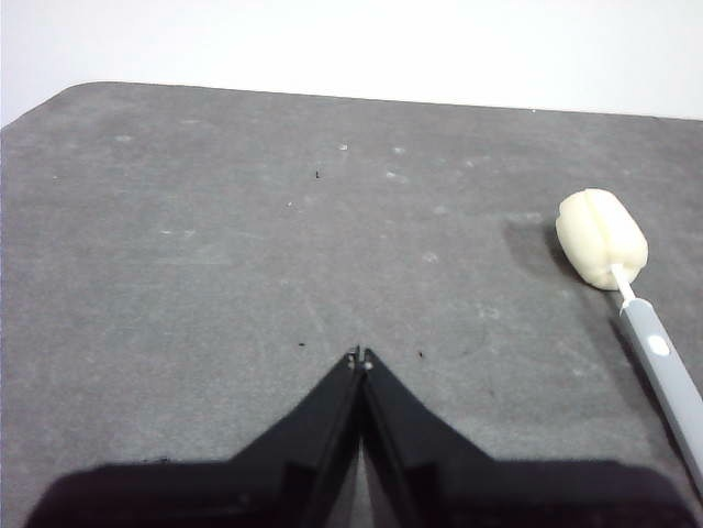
- Does the point at (x=218, y=453) or the point at (x=268, y=255) sit farther from the camera? Answer in a sentence.
- Between the point at (x=218, y=453) and the point at (x=268, y=255), the object deeper in the scene is the point at (x=268, y=255).
- please estimate depth for the point at (x=386, y=227)
Answer in a sentence.
- By my estimate, the point at (x=386, y=227) is 42.3 cm from the camera.
- From the camera's point of view, is the point at (x=7, y=34) more than 100 cm away?
- nope
- I need to know which of the point at (x=399, y=486) and the cup brush at (x=621, y=281) is farther from the camera. Answer in a sentence.
- As for the point at (x=399, y=486) and the cup brush at (x=621, y=281), the farther away is the cup brush at (x=621, y=281).
- From where the camera stands, is the point at (x=1, y=210) or the point at (x=576, y=329) closer? Answer in a sentence.
- In the comparison between the point at (x=1, y=210) and the point at (x=576, y=329), the closer to the camera is the point at (x=576, y=329).
- Work out how far the cup brush at (x=621, y=281) is from the point at (x=399, y=486). Reply in plain English.
- Straight-line distance, the cup brush at (x=621, y=281) to the point at (x=399, y=486): 31.7 cm.
